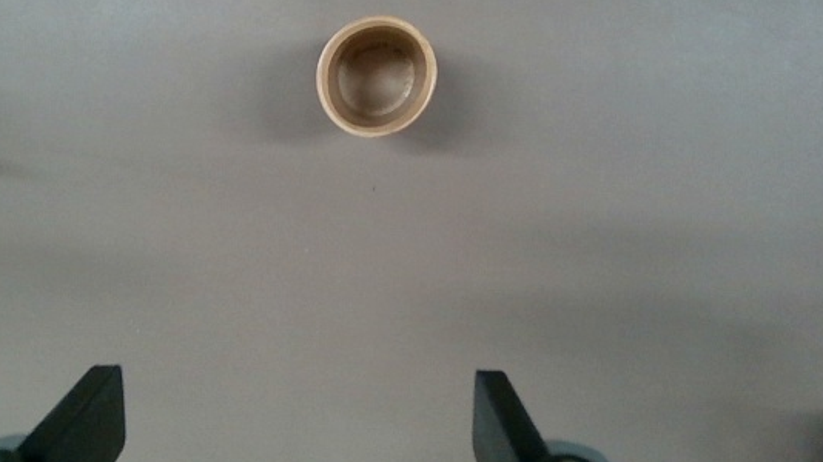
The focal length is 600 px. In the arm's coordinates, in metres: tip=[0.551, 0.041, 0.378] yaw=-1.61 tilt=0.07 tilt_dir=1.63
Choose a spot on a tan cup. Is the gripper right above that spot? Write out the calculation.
Tan cup: at (376, 70)
Going straight down, the gripper lands at: (358, 179)
Offset right in the image ≈ 0.017 m
Offset up in the image ≈ 0.098 m
Image right, in the arm's axes = (cos(yaw), sin(yaw)) = (cos(-1.61), sin(-1.61)) = (-0.039, -0.999)
Image up, in the arm's axes = (-sin(yaw), cos(yaw)) = (0.999, -0.039)
Move = offset right × image right + offset up × image up = 0.017 × (-0.039, -0.999) + 0.098 × (0.999, -0.039) = (0.097, -0.021) m
Target = tip + move = (0.551, 0.041) + (0.097, -0.021) = (0.648, 0.020) m
Distance to move = √(0.097² + (-0.021)²) = 0.099 m
Lined up (within 0.02 m)? 0.099 ≥ 0.02, so no
